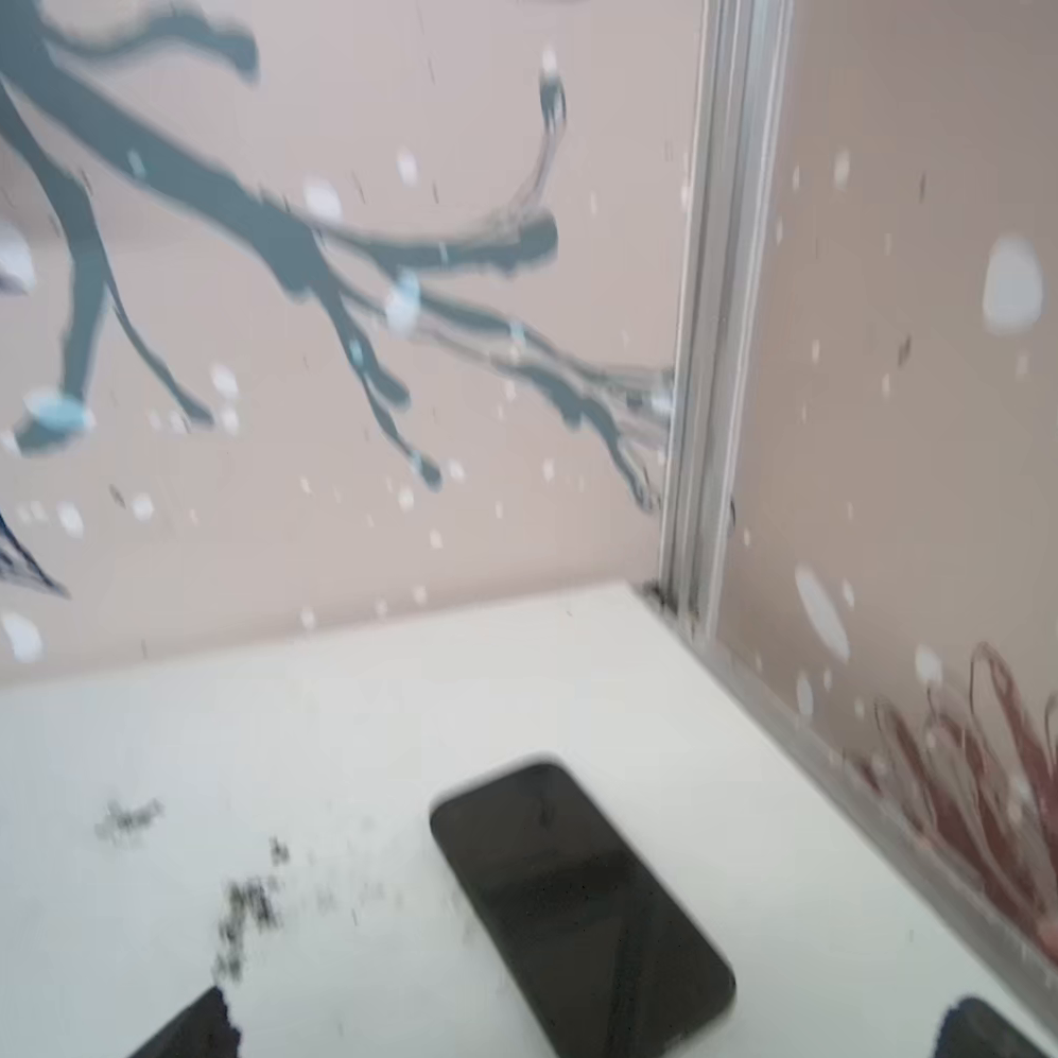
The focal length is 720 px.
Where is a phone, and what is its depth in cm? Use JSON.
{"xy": [623, 978], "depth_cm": 27.7}
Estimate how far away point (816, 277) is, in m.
0.414
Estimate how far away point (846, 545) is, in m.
0.429
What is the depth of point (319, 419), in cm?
45.6
